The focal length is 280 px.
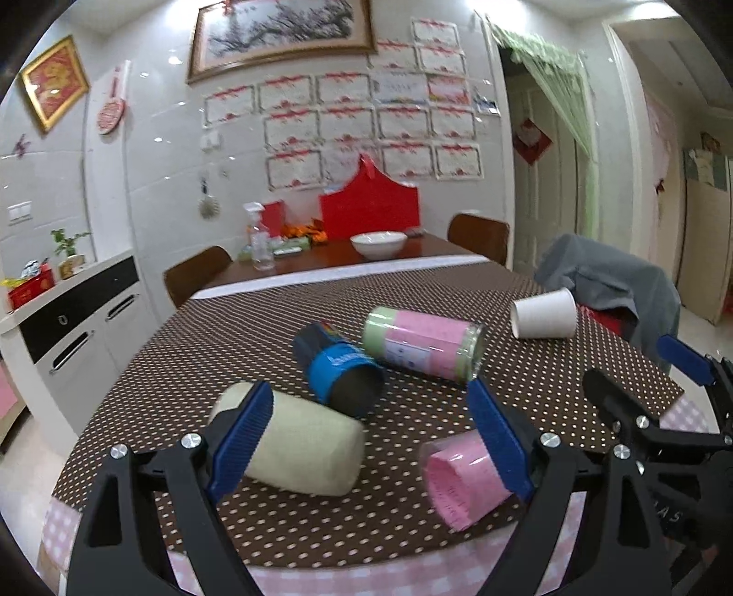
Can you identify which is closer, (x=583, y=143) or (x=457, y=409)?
(x=457, y=409)

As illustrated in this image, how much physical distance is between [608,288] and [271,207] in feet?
4.093

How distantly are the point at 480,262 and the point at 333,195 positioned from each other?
0.673m

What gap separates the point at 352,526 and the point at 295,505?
0.049 metres

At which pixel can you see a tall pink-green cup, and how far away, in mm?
(426, 342), 291 mm

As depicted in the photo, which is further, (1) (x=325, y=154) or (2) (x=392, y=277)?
(1) (x=325, y=154)

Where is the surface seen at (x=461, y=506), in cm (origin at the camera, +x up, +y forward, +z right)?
(-14.8, 16.3, 6.9)

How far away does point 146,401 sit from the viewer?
0.285 metres

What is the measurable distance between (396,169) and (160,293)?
1449 mm

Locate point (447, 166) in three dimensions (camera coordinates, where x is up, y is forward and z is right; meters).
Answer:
(0.726, 1.290, 0.407)

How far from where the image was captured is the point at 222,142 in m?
1.068

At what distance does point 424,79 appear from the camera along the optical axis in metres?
1.083

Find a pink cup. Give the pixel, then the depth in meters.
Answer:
(463, 482), 0.135 meters

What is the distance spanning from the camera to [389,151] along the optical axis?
4.021 feet

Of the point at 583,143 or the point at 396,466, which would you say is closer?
the point at 396,466

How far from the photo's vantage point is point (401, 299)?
534 mm

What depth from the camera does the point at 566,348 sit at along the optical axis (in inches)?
12.82

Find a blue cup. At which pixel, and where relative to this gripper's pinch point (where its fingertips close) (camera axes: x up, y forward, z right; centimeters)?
(341,367), offset (-1.9, 11.9, -2.4)

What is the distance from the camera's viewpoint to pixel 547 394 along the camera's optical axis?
0.258m

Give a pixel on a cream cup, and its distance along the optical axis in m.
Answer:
[303, 447], 0.169 m

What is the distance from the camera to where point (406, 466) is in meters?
0.210
